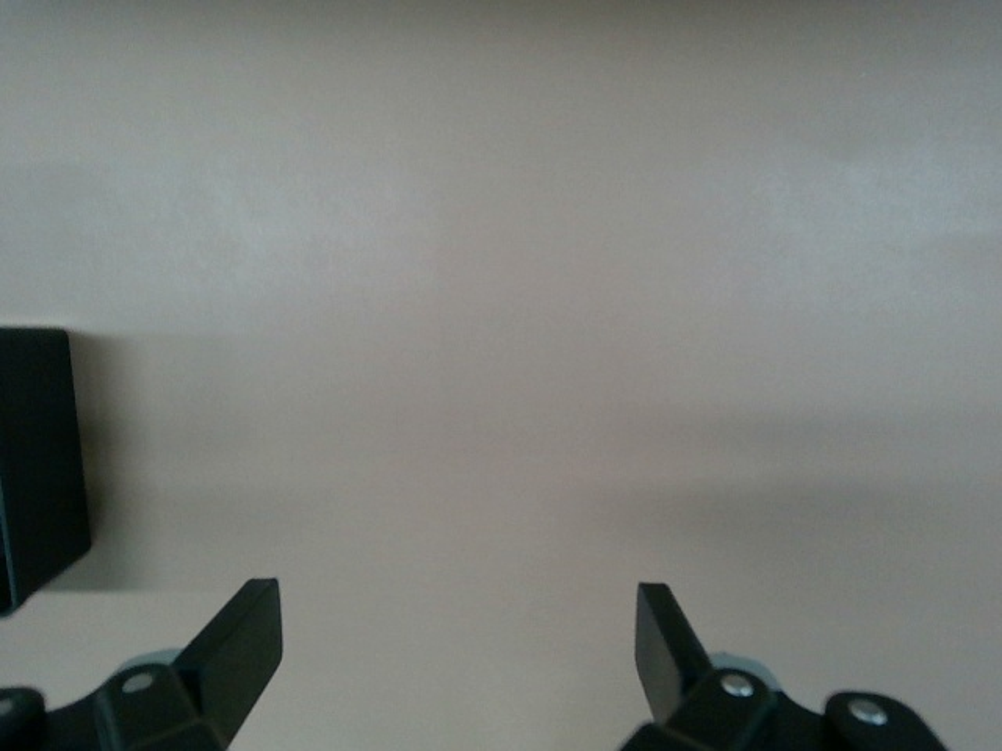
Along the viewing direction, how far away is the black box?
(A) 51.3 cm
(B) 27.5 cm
A
